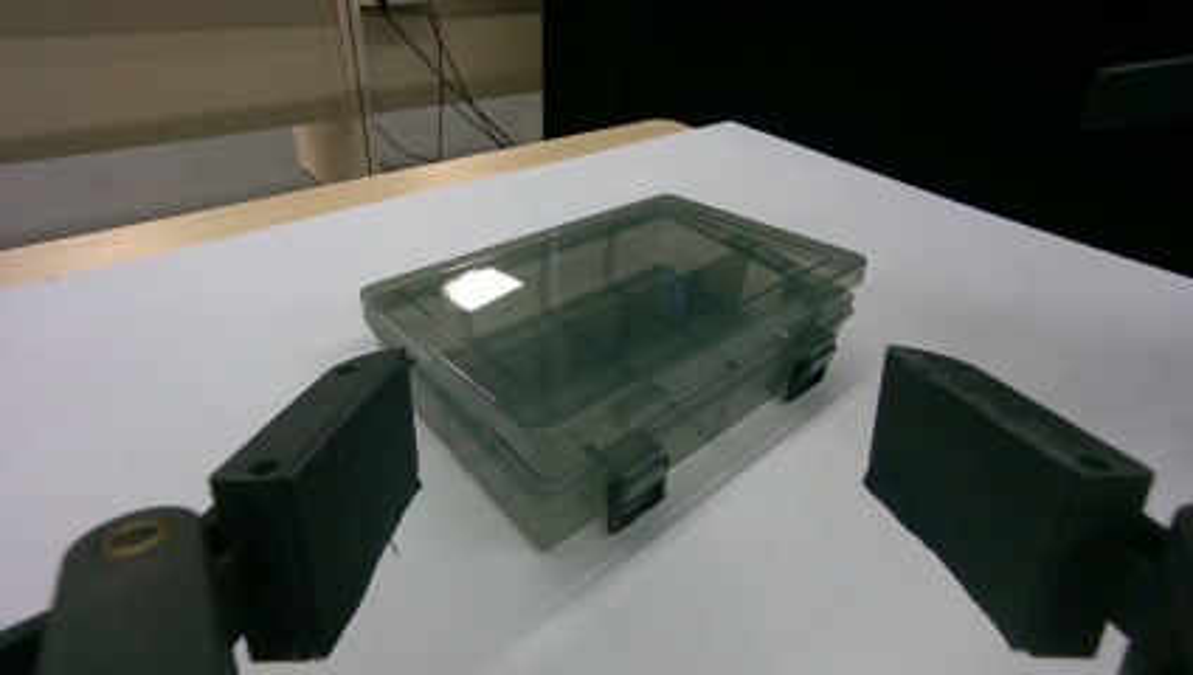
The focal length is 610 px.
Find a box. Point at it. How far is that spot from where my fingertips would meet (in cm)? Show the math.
Where the fingertips would meet: pixel (648, 377), depth ≈ 11.4 cm
Box: pixel (614, 330), depth ≈ 28.8 cm
Forward = object depth − fingertip depth = 28.8 − 11.4 = 17.4 cm
Right of the fingertips ≈ -0.1 cm
Down from the fingertips ≈ -1.1 cm
Distance = √(forward² + right² + down²) = √(17.4² + (-0.1)² + (-1.1)²) = 17.4 cm
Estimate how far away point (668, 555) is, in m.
0.222
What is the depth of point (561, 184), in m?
0.497
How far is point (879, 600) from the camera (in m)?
0.214
